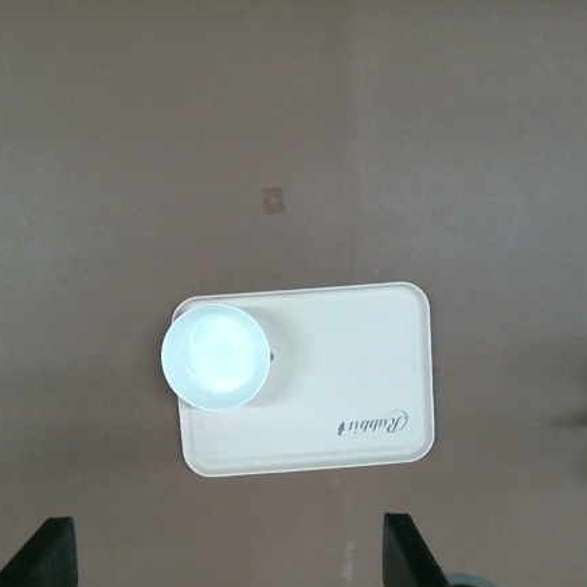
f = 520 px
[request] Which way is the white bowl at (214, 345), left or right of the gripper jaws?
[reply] left
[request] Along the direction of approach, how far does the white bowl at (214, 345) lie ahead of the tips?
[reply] 17.3 in
